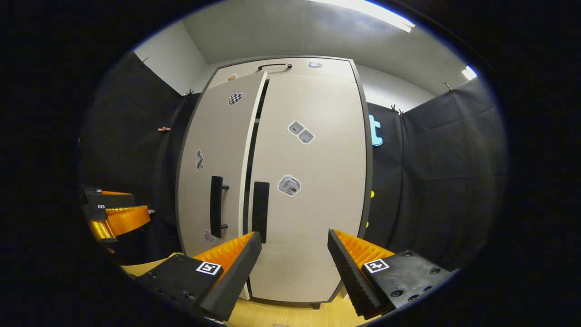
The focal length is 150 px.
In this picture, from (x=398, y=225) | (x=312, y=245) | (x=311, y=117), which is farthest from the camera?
(x=398, y=225)

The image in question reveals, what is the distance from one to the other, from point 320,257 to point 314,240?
0.185ft

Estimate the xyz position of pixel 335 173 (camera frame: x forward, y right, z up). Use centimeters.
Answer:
(29.2, 9.2, -1.4)

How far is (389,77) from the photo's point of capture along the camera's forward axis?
1214mm

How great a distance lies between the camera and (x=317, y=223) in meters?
0.279

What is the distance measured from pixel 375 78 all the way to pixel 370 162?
5.501ft

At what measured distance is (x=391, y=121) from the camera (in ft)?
3.221

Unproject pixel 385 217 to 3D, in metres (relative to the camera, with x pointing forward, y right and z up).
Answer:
(0.844, 0.695, -0.421)

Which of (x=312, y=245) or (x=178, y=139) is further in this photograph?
(x=178, y=139)

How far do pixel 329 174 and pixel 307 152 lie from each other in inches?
2.77

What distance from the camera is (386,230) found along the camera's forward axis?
82.3 cm

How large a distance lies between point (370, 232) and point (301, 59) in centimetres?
119.8

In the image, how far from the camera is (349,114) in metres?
0.312

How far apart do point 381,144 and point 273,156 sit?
0.973 m

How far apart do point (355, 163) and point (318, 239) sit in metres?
0.202

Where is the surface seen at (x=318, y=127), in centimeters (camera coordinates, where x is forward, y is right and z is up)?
(31.5, 6.3, 10.4)

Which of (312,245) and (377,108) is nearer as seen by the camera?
(312,245)

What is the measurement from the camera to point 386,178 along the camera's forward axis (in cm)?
89.7

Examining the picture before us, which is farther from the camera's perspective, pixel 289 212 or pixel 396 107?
pixel 396 107

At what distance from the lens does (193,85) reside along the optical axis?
1085 mm

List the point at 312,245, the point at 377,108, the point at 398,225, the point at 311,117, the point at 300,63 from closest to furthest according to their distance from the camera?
the point at 312,245
the point at 311,117
the point at 300,63
the point at 398,225
the point at 377,108

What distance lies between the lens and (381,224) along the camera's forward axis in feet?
2.746

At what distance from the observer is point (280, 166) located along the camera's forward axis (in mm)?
310
